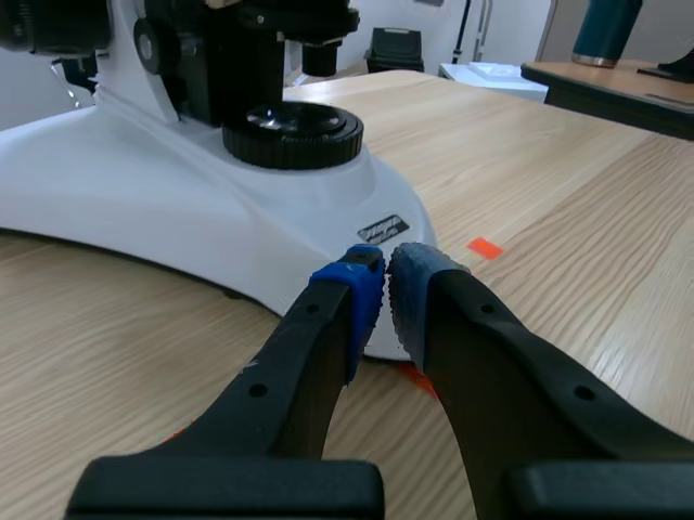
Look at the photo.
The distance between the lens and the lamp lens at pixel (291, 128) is 7.1 in.
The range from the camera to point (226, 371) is 7.1 in.
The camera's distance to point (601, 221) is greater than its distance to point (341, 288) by 7.6 in.
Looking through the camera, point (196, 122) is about 8.5 in away.
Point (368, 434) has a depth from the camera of 6.4 in.
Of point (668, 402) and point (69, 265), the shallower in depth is point (668, 402).
